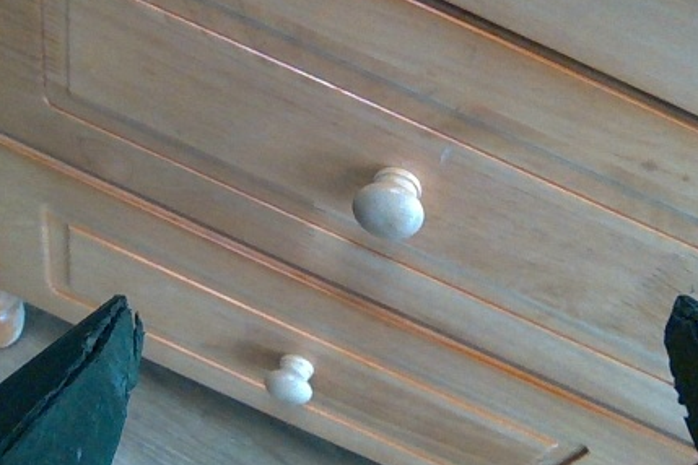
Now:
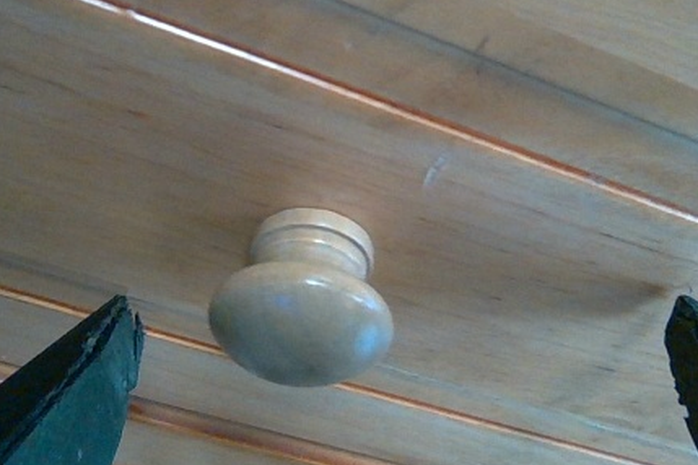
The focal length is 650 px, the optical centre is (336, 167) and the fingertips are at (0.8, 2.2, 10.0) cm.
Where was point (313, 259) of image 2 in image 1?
[394, 183]
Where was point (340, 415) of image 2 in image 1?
[405, 288]
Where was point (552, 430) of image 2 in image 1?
[515, 307]
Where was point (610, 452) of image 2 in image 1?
[549, 328]
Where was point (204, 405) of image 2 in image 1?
[338, 277]
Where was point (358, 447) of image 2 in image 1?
[414, 313]
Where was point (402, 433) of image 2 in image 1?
[437, 304]
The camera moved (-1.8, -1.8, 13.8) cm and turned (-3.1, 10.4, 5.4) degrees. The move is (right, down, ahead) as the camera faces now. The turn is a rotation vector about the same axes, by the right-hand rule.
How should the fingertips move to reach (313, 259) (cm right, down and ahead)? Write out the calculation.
In image 1: (394, 183)
Lens distortion: small
With the camera's turn undone = (394, 183) rotated by (3.1, -10.4, -5.4) degrees = (275, 148)
Parallax in y = 148 - 259 = -111 px
Pixels from centre = 148 - 167 = -19 px
Depth = (focal length · move down - pixels from centre · move ahead) / parallax = (650 · (-1.8) - (-19) · 13.8) / (-111) = (-1170 - (-262.2)) / (-111) = -907.8 / (-111) = 8.2 cm
Right of the camera = (x - centre x) · depth / focal length = (313 - 336) · 8.2 / 650 = -0.3 cm
Down from the camera = (y - centre y) · depth / focal length = (259 - 167) · 8.2 / 650 = 1.2 cm
From the fingertips = (right, down, depth) - fingertips = (-0.3, 1.2, 8.2) - (0.8, 2.2, 10.0) = (-1.1, -1.0, -1.8) cm
Would the fingertips close on that exact spot? no
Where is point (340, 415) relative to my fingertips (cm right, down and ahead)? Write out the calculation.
In image 1: (405, 288)
Lens distortion: small
With the camera's turn undone = (405, 288) rotated by (3.1, -10.4, -5.4) degrees = (296, 250)
Parallax in y = 250 - 415 = -165 px
Pixels from centre = 250 - 167 = 83 px
Depth = (focal length · move down - pixels from centre · move ahead) / parallax = (650 · (-1.8) - 83 · 13.8) / (-165) = (-1170 - 1145.4) / (-165) = -2315.4 / (-165) = 14.0 cm
Right of the camera = (x - centre x) · depth / focal length = (340 - 336) · 14.0 / 650 = 0.1 cm
Down from the camera = (y - centre y) · depth / focal length = (415 - 167) · 14.0 / 650 = 5.3 cm
From the fingertips = (right, down, depth) - fingertips = (0.1, 5.3, 14.0) - (0.8, 2.2, 10.0) = (-0.7, 3.1, 4.0) cm
Would the fingertips close on that exact spot? no
